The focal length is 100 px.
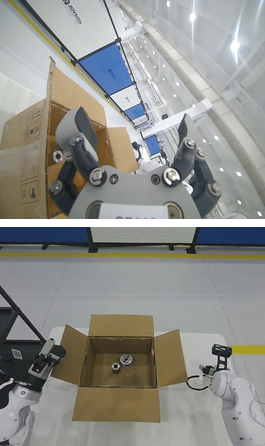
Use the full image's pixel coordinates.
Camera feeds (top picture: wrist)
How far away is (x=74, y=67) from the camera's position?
2.170 metres

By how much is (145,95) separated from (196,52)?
3904mm

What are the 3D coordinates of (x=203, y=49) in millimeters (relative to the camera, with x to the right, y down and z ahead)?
(3146, -2745, 4359)

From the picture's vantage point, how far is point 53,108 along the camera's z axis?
0.252 meters

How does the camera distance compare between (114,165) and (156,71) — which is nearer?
(114,165)

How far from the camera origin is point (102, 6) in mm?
1672

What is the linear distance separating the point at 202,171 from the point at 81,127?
10.4 cm

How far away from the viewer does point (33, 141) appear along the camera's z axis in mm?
182

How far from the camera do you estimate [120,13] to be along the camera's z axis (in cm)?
637.4

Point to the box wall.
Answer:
[24,132]

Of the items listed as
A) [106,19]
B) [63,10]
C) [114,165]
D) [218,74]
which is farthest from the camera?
[218,74]

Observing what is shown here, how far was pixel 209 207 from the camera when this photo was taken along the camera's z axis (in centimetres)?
5.3

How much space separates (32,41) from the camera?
4.053 ft

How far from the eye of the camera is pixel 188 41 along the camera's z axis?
4.781 meters

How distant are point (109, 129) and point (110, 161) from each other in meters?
0.149

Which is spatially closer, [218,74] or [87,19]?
[87,19]

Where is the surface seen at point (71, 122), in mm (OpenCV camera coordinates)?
(-54, 11, 83)

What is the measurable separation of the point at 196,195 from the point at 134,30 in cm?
824.8
